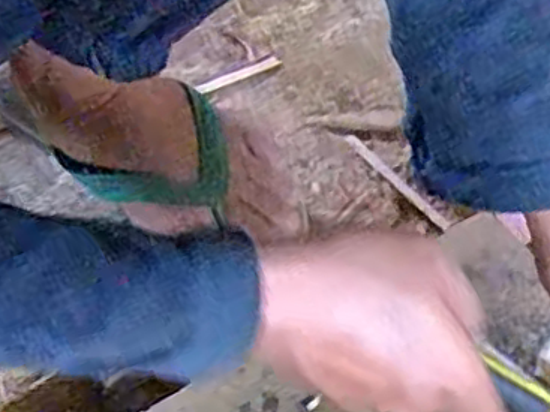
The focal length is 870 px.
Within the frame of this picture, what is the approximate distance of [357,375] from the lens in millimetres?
322

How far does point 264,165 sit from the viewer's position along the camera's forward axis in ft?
1.75

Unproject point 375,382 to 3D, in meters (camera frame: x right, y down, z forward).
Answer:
(0.038, 0.067, 0.325)

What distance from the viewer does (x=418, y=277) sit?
0.33 meters

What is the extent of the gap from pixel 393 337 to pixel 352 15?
0.40 metres

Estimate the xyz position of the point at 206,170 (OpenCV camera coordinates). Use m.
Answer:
(-0.041, -0.021, 0.518)

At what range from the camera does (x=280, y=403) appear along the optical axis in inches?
17.30

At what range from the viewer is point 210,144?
0.53m

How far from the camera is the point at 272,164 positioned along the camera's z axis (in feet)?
1.76

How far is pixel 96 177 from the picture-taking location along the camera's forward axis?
493 mm

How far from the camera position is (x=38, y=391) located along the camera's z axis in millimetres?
466

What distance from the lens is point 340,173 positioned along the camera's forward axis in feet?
1.83

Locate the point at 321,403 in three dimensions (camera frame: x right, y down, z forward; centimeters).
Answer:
(2.4, 10.1, 43.8)
